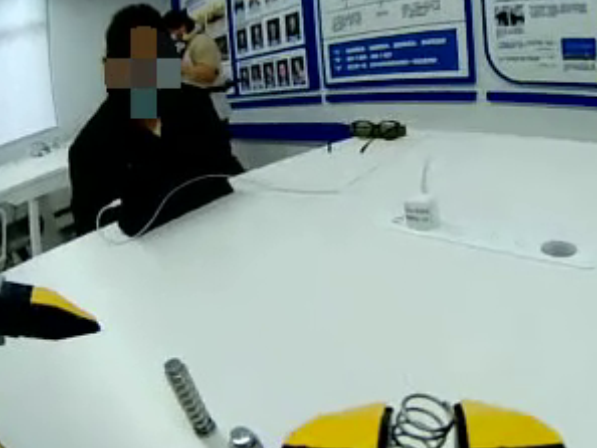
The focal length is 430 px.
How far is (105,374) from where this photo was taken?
1.090ft

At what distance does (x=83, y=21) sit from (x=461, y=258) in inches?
194.88

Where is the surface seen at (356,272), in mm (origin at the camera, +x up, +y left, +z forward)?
(-50, -59, 433)

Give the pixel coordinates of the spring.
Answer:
(413, 442)

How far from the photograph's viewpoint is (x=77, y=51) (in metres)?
3.966

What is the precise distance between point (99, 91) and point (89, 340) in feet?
15.244

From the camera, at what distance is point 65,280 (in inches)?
21.51

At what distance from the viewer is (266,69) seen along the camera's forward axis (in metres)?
3.408

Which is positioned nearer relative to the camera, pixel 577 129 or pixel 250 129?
pixel 577 129

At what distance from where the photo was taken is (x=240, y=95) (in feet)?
12.614

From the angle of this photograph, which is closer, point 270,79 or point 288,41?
point 288,41

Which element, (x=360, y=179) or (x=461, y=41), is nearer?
(x=360, y=179)

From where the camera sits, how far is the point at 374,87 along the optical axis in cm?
263.4

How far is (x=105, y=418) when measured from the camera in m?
0.279

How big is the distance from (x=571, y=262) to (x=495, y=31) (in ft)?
6.534

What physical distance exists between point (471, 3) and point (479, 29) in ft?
0.518

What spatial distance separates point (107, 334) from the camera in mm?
396

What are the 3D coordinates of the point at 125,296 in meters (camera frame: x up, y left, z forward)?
(-0.084, 0.210, 0.469)
